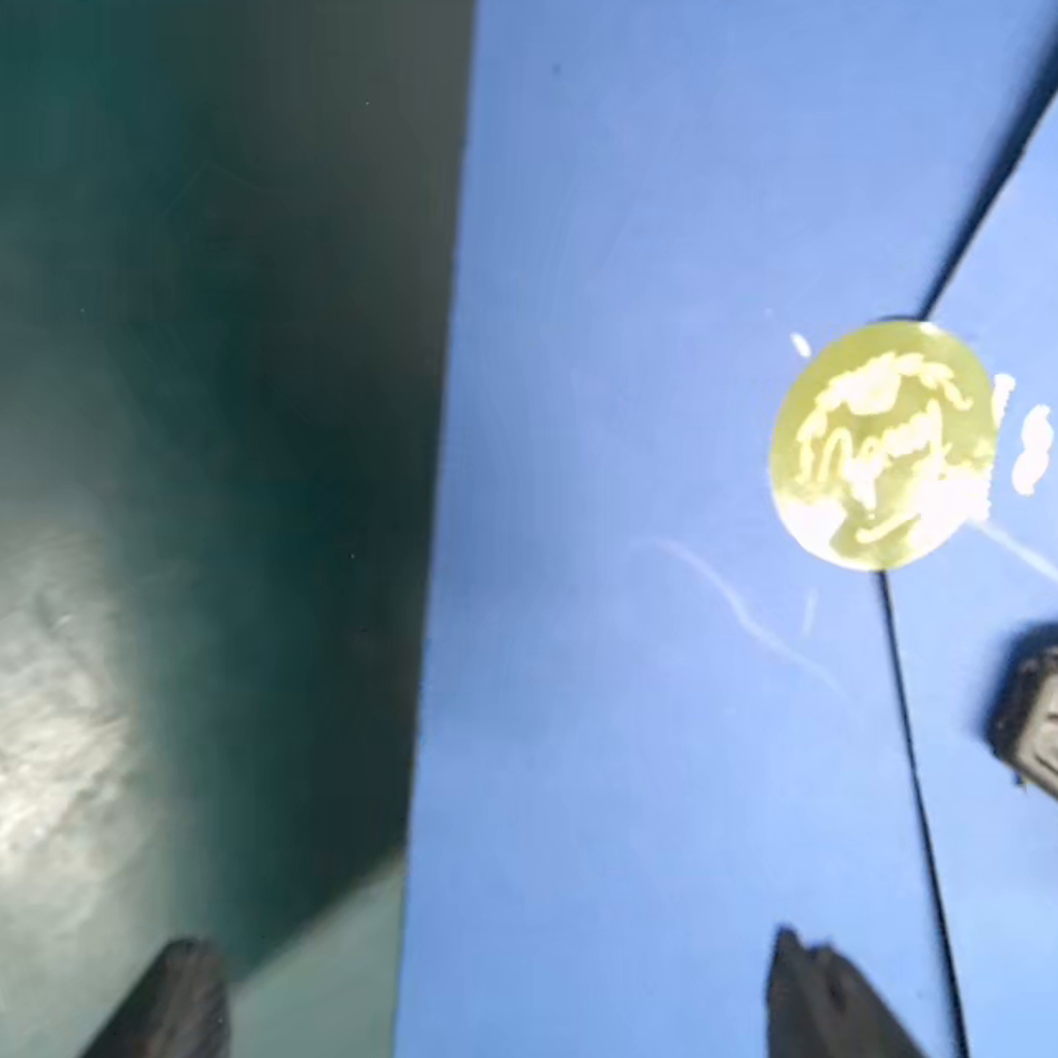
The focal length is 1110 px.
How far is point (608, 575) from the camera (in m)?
0.13
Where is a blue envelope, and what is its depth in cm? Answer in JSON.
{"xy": [741, 23], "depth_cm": 11.9}
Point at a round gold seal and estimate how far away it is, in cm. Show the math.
Pixel: (885, 444)
Endpoints: (862, 570), (908, 319)
Apparent size = sqrt((908 - 862)^2 + (570 - 319)^2) = 255 px
True size ≈ 3.1 cm
Depth = focal length * true size / apparent size = 1110 * 3.1 / 255 = 13.5 cm
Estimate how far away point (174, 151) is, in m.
0.16
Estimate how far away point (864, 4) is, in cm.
12.2
